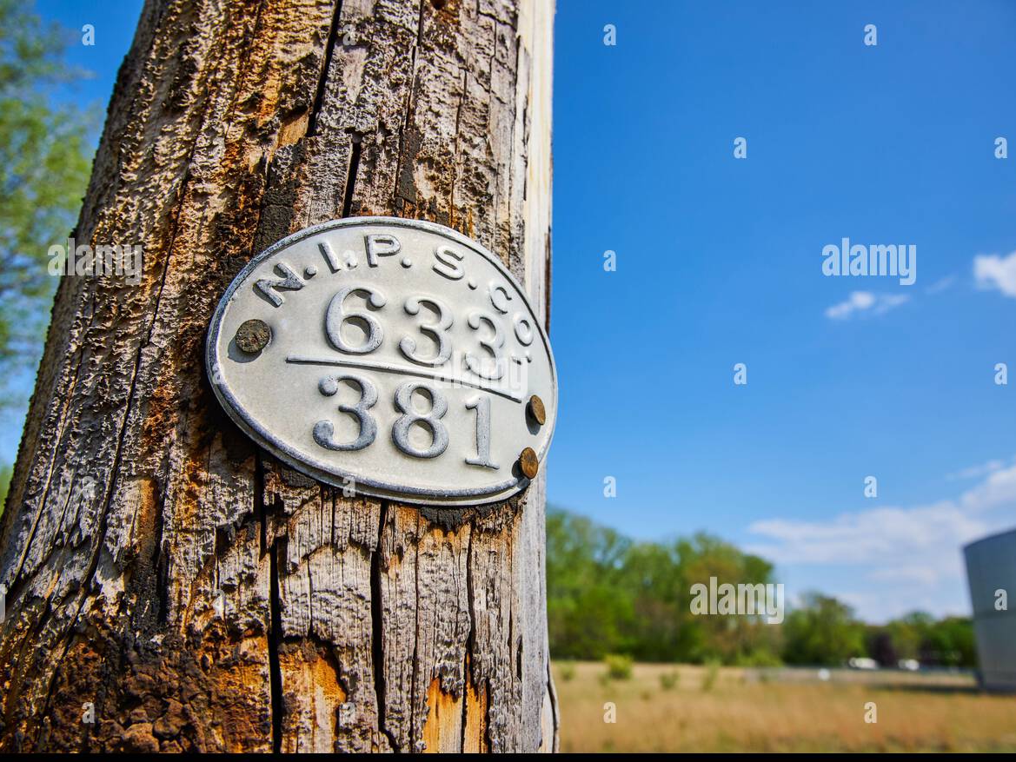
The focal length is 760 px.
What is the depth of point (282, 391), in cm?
28.3
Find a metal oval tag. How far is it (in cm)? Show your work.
Pixel: (386, 363)
Opposite edges: (220, 305), (552, 420)
Apparent size = √((552 − 220)² + (420 − 305)²) = 351 px
True size ≈ 13.7 cm
Depth = focal length × true size ÷ apparent size = 760 × 13.7 ÷ 351 = 29.7 cm
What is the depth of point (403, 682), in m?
0.28
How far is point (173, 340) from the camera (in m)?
0.30
